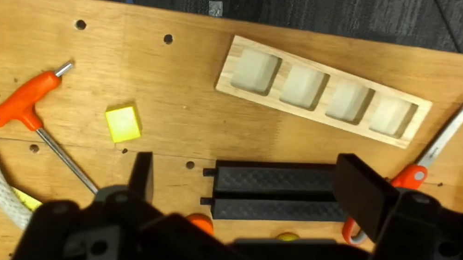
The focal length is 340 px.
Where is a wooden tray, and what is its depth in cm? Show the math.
Pixel: (312, 111)
Edge pixels: (315, 121), (333, 68)
Size in pixels = √((333 - 315)² + (121 - 68)²) = 56 px
Actual size ≈ 5.4 cm
Distance from the camera = focal length × actual size / size in pixels = 340 × 5.4 / 56 = 32.8 cm
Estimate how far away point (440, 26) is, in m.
1.240
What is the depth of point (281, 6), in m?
1.183
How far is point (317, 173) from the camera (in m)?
0.357
